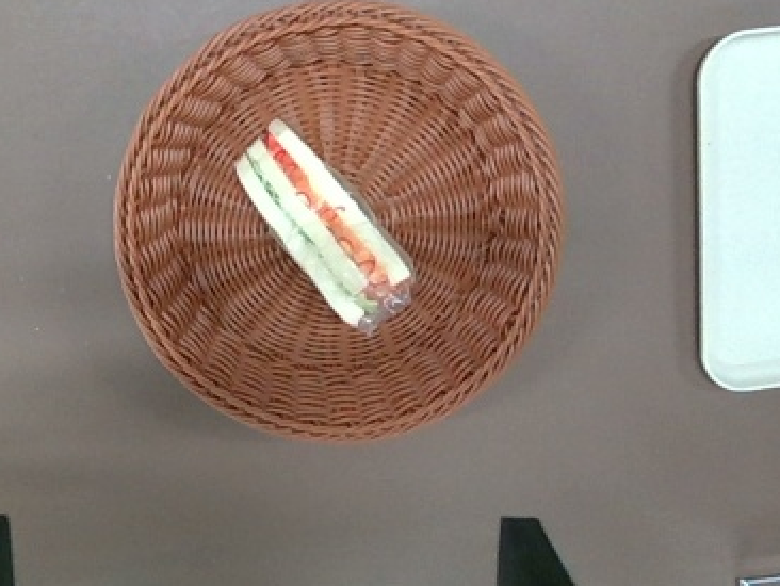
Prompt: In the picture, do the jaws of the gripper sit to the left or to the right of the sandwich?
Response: left

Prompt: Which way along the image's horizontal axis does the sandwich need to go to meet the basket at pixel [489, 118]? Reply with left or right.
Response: right

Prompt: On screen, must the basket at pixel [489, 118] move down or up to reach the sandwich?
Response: down

